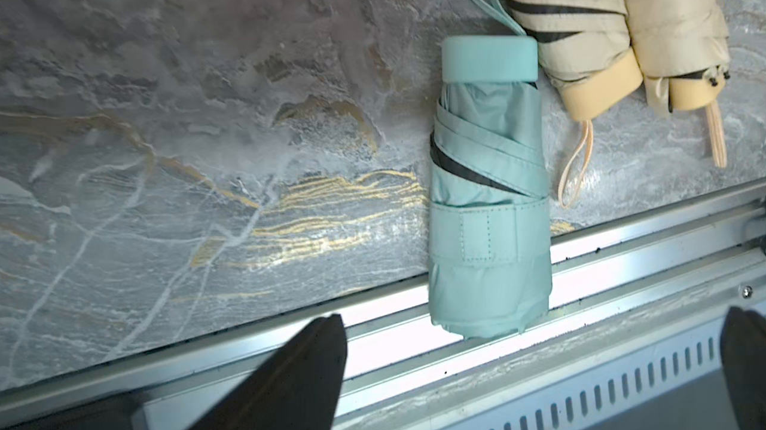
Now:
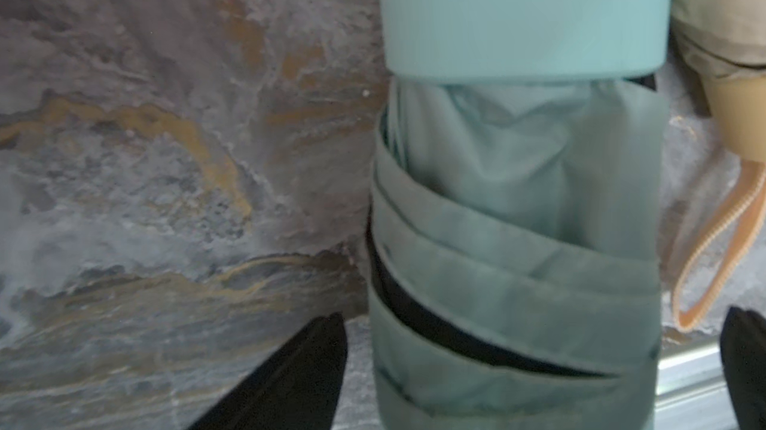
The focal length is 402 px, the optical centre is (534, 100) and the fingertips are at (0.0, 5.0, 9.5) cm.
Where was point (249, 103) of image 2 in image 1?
[382, 101]
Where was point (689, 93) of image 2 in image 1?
[558, 100]
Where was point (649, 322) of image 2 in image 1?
[541, 178]
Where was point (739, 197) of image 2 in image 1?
[580, 140]
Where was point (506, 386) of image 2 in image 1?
[487, 193]
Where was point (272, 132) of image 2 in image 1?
[389, 113]
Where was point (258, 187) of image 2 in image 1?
[380, 137]
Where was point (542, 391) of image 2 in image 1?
[501, 197]
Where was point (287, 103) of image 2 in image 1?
[396, 101]
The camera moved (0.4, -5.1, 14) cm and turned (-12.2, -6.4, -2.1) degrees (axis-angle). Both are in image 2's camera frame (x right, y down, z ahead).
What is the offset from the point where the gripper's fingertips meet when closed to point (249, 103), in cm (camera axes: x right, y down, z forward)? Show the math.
Match in image 1: (382, 101)
Lens distortion: small
With the camera's turn undone = (382, 101) rotated by (12.2, 6.4, 2.1) degrees = (430, 11)
Disparity in x = 430 - 249 = 181 px
Pixels from centre = 430 - 534 = -104 px
Depth = (focal length * move right - pixels from centre * move ahead) / disparity = (402 * 0.4 - (-104) * 14) / 181 = (160.8 - (-1456)) / 181 = 1616.8 / 181 = 8.9 cm
Right of the camera = (x - centre x) * depth / focal length = (249 - 534) * 8.9 / 402 = -6.3 cm
Down from the camera = (y - centre y) * depth / focal length = (103 - 100) * 8.9 / 402 = 0.1 cm
Offset = (right, down, depth) - fingertips = (-6.3, 0.1, 8.9) - (0.0, 5.0, 9.5) = (-6.3, -4.9, -0.6) cm
Would the fingertips close on that exact spot? no
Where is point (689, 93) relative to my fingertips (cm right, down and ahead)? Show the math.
Match in image 1: (558, 100)
Lens distortion: small
With the camera's turn undone = (558, 100) rotated by (12.2, 6.4, 2.1) degrees = (606, 14)
Disparity in x = 606 - 689 = -83 px
Pixels from centre = 606 - 534 = 72 px
Depth = (focal length * move right - pixels from centre * move ahead) / disparity = (402 * 0.4 - 72 * 14) / (-83) = (160.8 - 1008) / (-83) = -847.2 / (-83) = 10.2 cm
Right of the camera = (x - centre x) * depth / focal length = (689 - 534) * 10.2 / 402 = 3.9 cm
Down from the camera = (y - centre y) * depth / focal length = (93 - 100) * 10.2 / 402 = -0.2 cm
Offset = (right, down, depth) - fingertips = (3.9, -0.2, 10.2) - (0.0, 5.0, 9.5) = (3.9, -5.2, 0.7) cm
Would the fingertips close on that exact spot? no
